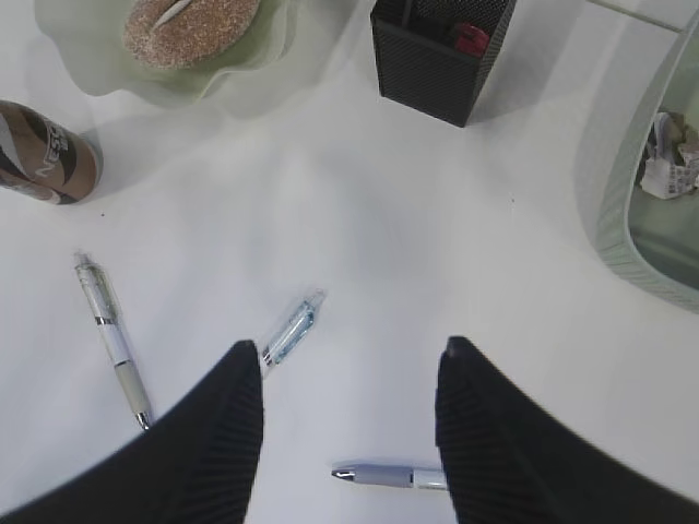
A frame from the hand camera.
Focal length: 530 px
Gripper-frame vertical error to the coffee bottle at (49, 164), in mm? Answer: 35 mm down
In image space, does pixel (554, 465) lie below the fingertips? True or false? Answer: true
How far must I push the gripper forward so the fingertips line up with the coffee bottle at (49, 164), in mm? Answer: 274 mm
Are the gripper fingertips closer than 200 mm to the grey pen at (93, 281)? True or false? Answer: false
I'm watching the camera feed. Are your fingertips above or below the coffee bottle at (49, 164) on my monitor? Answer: below
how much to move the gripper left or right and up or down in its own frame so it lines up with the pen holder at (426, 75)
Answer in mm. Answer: 58 mm right, then 26 mm up
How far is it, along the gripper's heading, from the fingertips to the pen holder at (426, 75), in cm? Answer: 26.9 cm
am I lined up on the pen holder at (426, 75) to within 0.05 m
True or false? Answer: false
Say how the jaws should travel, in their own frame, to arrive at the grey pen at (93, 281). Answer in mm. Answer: 191 mm left, then 127 mm down, then 272 mm forward
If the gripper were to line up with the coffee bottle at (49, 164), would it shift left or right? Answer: left
